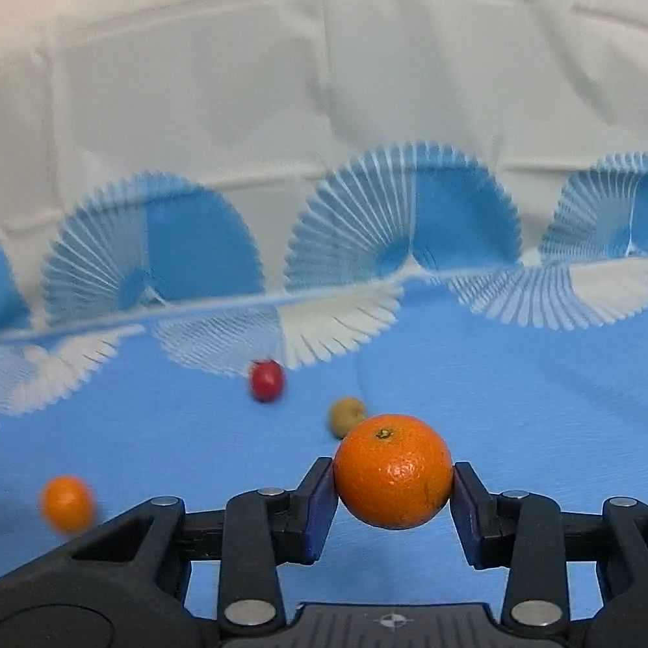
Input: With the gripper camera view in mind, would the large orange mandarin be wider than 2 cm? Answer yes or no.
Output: yes
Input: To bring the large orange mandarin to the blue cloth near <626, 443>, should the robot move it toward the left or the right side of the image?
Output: right
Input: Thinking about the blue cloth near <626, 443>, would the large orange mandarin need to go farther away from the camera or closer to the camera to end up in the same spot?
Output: farther
